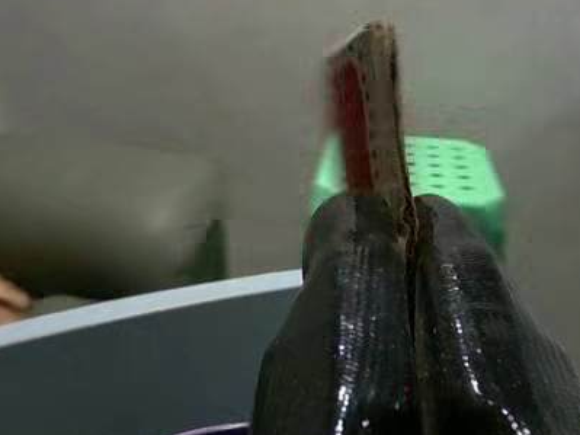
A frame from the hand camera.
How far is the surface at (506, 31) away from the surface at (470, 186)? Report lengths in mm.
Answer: The distance is about 308 mm.
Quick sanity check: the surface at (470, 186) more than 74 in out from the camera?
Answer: nope
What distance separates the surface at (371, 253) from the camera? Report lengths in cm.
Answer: Its depth is about 7.5 cm.
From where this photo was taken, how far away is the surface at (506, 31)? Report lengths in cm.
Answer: Roughly 89.5 cm.
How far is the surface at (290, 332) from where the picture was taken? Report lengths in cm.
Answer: Maybe 6.9 cm.
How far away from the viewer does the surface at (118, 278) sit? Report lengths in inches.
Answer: The depth is 32.5 in.
